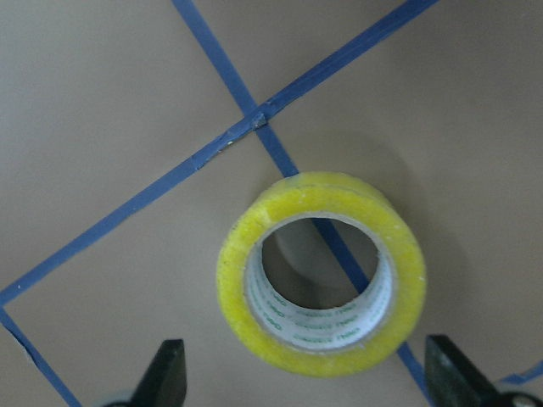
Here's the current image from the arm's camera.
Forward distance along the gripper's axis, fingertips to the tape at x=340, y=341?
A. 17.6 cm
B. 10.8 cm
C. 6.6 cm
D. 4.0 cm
C
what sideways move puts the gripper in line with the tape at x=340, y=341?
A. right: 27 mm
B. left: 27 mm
A
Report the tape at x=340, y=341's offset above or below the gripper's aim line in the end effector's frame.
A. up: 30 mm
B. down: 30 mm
B
